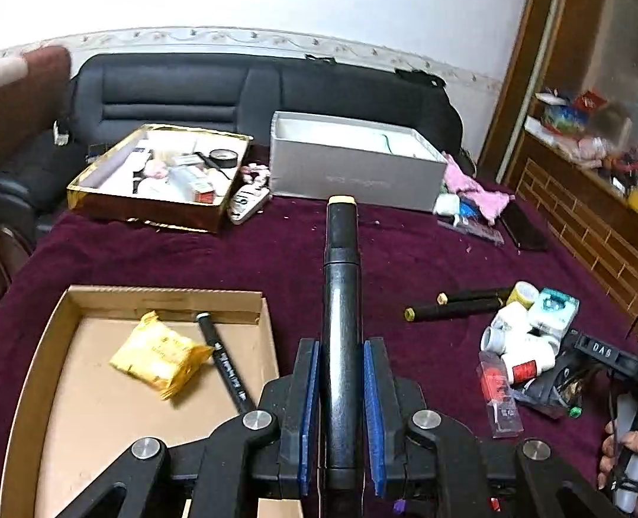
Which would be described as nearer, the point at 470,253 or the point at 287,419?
the point at 287,419

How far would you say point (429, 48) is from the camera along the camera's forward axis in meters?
1.57

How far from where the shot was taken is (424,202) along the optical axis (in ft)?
1.97

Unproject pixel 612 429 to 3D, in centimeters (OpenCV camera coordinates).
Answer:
(29.1, 17.2, 24.3)

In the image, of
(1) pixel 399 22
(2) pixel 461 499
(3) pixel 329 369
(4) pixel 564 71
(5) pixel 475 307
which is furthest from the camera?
(1) pixel 399 22

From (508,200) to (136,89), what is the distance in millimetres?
1445

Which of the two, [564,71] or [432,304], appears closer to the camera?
[432,304]

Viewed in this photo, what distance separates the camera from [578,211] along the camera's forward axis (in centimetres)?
103.3

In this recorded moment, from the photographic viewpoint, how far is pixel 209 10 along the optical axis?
134.2 centimetres

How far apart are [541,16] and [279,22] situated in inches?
50.21

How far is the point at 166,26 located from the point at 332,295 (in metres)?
1.80

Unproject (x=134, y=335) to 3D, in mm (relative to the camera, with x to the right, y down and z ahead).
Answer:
(-163, 67, 286)

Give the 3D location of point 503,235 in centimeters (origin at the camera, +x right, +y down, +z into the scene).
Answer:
(34.4, -4.5, 61.5)

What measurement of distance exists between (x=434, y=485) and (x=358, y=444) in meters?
0.04

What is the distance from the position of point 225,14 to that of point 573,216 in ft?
5.56

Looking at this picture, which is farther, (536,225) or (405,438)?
(536,225)

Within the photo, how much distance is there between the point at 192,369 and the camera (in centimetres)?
28.0

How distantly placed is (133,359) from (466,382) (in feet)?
1.03

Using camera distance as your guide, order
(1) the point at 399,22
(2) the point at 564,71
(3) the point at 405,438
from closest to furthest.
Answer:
(3) the point at 405,438, (2) the point at 564,71, (1) the point at 399,22

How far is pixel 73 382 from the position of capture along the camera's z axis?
0.823 ft

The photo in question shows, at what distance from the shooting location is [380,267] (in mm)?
469

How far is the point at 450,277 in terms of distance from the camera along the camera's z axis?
0.48 metres

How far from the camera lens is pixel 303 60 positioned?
4.810 feet
